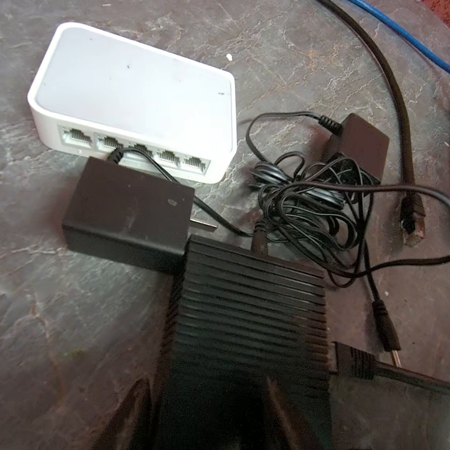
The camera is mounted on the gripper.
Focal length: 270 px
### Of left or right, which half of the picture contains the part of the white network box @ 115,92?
Left.

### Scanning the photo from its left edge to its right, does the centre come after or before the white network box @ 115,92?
After.

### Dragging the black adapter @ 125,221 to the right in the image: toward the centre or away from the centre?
Toward the centre.

